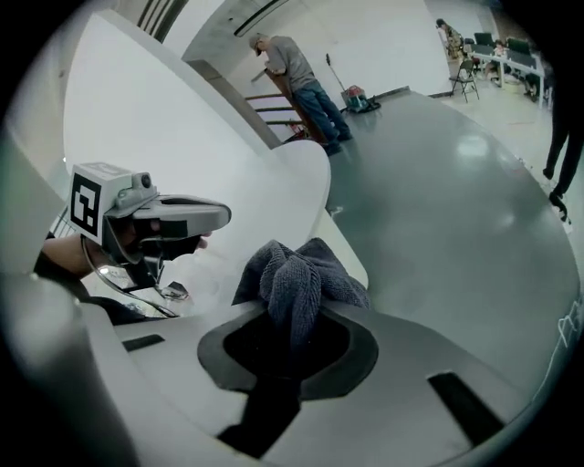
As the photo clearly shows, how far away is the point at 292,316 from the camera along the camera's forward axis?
3.11 inches

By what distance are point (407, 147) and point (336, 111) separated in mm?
910

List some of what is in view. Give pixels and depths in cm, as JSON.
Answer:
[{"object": "cloth", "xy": [297, 278], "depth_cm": 8.4}]

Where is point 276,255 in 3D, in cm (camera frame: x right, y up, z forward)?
(-1.1, -1.9, 10.1)

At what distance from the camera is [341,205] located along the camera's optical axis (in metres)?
1.163

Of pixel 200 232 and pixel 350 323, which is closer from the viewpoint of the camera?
pixel 350 323

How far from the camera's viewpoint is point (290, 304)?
8.0cm

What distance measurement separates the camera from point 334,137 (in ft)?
4.869

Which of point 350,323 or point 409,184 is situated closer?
point 350,323

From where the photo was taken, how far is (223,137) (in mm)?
467

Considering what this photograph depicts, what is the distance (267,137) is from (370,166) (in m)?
1.085

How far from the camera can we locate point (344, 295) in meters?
0.091

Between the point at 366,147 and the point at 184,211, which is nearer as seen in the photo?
the point at 184,211

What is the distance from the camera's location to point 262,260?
0.106 metres

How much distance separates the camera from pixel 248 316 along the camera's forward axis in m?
0.071

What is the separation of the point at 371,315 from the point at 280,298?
0.055m

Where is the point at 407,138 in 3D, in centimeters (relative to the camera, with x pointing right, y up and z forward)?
(125.0, 99.9, 105.9)

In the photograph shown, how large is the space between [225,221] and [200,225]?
30 millimetres
